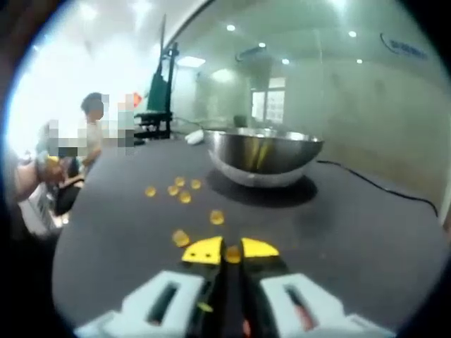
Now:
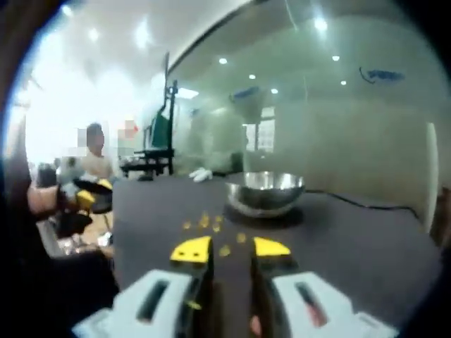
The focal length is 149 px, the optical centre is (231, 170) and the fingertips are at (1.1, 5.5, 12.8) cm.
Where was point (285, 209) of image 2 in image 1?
[290, 178]
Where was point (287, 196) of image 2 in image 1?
[294, 156]
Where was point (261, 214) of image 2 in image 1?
[255, 180]
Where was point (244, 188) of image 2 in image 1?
[233, 142]
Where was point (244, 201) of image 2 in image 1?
[231, 160]
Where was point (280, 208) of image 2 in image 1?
[283, 173]
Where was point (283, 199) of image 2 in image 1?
[287, 160]
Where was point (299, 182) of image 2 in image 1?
[312, 138]
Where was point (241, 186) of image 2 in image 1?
[228, 140]
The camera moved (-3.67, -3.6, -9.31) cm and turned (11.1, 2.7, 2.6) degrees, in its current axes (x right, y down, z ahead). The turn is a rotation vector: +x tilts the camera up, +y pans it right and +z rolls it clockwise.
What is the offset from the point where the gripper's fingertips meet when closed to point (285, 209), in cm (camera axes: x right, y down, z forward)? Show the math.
Same point in image 1: (290, 178)
Lens distortion: small
Without the rotation = (290, 178) rotated by (-11.1, -2.7, -2.6) degrees = (284, 205)
Disparity in y = 205 - 209 = -4 px, too small to triangulate
Depth: about 27.7 cm
Right of the camera: about 10.9 cm
Down from the camera: about 7.8 cm
Offset = (right, down, depth) - fingertips = (10.9, 7.8, 27.7) - (1.1, 5.5, 12.8) = (9.8, 2.3, 14.9) cm
If I closed now, would that point be between the fingertips? no
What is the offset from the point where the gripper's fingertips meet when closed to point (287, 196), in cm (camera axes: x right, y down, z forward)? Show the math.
Same point in image 1: (294, 156)
Lens distortion: too large to triangulate
Depth: about 25.6 cm
Right of the camera: about 10.3 cm
Down from the camera: about 4.8 cm
Offset = (right, down, depth) - fingertips = (10.3, 4.8, 25.6) - (1.1, 5.5, 12.8) = (9.2, -0.7, 12.8) cm
If I closed now, would that point be between the fingertips? no
